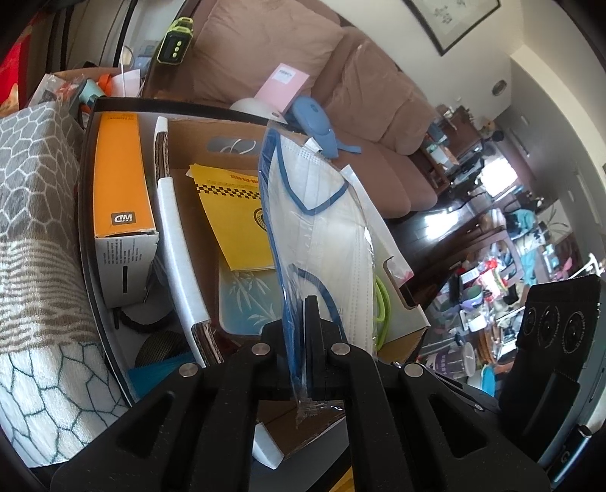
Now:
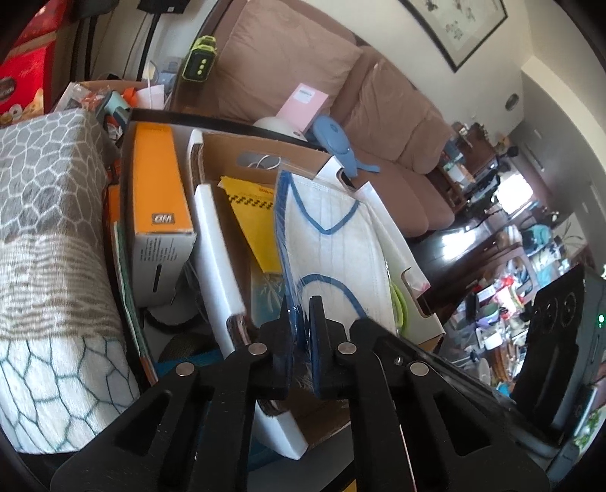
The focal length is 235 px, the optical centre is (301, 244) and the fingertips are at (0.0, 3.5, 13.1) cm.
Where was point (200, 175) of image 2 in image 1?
[164, 166]
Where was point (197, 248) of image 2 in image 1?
[161, 246]
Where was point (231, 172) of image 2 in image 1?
[201, 158]
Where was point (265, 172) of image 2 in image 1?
[238, 157]
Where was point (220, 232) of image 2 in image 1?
[181, 230]
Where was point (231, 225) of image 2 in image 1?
[199, 218]
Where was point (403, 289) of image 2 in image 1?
[385, 279]
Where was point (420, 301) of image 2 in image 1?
[403, 290]
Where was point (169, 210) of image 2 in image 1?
[130, 208]
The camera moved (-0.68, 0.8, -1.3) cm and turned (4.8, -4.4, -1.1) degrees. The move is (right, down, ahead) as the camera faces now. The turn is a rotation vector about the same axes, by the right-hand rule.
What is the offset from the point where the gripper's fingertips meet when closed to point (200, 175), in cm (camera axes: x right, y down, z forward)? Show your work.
Same point in image 1: (164, 166)
Lens distortion: too large to triangulate
Depth by eye ≈ 16.7 cm
Right of the camera ≈ -8.0 cm
Down from the camera ≈ -5.5 cm
From the fingertips = (right, down, depth) − fingertips = (-8.0, -5.5, 16.7) − (0.0, 3.5, 13.1) = (-8.0, -9.0, 3.6) cm
Between the fingers? no
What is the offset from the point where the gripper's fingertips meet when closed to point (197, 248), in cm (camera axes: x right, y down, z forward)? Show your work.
Same point in image 1: (161, 246)
Lens distortion: large, but it mostly cancels out here
With the camera's turn undone = (161, 246) rotated by (-4.8, 4.4, 1.1) degrees = (184, 263)
Disparity in y = 263 − 248 = 15 px
Pixels from centre = 263 − 244 = 19 px
Depth = (focal length × move down − pixels from centre × move ahead) / disparity = (235 × 0.8 − 19 × (-1.3)) / 15 = (188 − (-24.7)) / 15 = 212.7 / 15 = 14.2 cm
Right of the camera ≈ -6.8 cm
Down from the camera ≈ 0.3 cm
From the fingertips = (right, down, depth) − fingertips = (-6.8, 0.3, 14.2) − (0.0, 3.5, 13.1) = (-6.8, -3.2, 1.1) cm
Between the fingers? no
